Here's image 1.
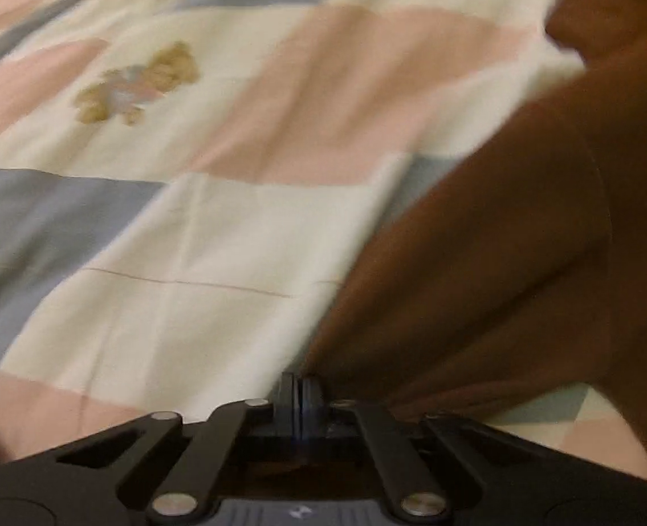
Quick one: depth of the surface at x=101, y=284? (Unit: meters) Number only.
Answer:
0.183
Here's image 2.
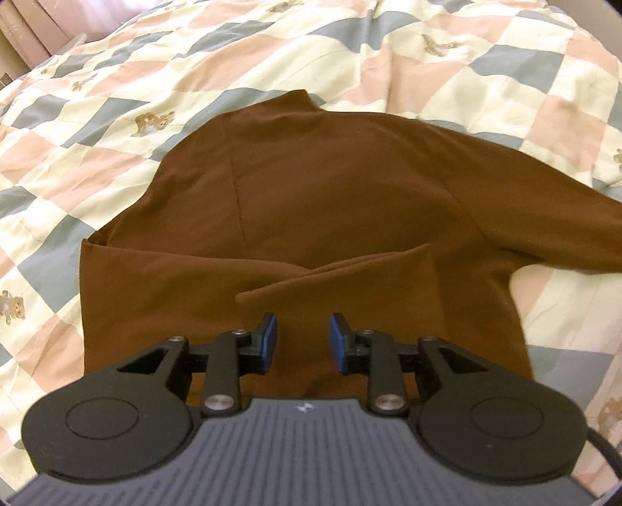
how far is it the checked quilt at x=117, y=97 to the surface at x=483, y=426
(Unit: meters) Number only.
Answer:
0.600
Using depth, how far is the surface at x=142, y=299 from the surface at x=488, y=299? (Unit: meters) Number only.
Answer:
0.299
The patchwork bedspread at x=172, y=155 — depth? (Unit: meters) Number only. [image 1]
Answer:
0.212
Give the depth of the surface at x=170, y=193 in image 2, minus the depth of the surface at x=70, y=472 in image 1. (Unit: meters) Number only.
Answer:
0.223
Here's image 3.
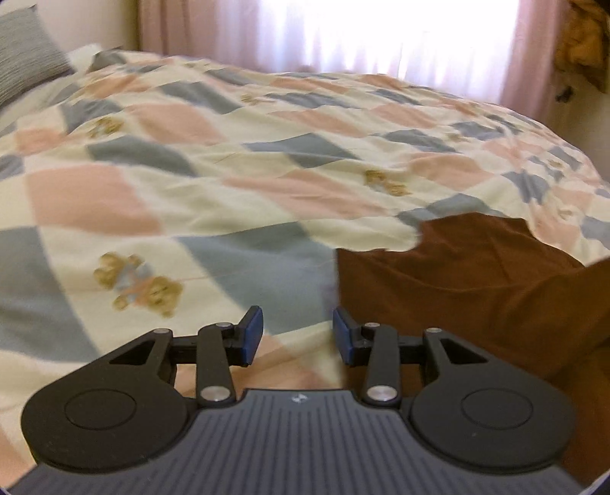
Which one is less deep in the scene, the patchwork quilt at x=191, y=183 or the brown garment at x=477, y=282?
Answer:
brown garment
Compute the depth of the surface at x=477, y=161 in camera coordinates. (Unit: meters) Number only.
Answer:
0.458
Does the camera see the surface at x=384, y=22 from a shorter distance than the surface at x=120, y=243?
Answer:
no
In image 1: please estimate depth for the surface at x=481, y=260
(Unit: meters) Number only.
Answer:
0.133
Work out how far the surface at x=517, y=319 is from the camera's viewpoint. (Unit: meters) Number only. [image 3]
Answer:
0.226
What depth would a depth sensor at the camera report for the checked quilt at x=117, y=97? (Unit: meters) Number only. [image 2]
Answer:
0.390
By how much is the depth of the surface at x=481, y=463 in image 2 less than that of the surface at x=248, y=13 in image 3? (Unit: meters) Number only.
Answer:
1.074
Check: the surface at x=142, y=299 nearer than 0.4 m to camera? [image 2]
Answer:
yes
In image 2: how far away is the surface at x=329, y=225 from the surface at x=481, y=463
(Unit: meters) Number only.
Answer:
0.197
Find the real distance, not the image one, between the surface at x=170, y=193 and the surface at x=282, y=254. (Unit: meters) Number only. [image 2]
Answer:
0.153
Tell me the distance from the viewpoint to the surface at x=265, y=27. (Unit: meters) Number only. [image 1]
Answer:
0.223
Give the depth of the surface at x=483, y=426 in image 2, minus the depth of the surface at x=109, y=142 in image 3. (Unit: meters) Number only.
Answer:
-0.306
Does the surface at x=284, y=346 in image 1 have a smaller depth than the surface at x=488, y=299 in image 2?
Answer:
yes
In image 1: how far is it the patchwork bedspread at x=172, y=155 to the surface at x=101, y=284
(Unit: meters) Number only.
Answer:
0.078
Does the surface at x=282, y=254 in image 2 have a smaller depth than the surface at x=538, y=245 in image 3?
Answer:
yes
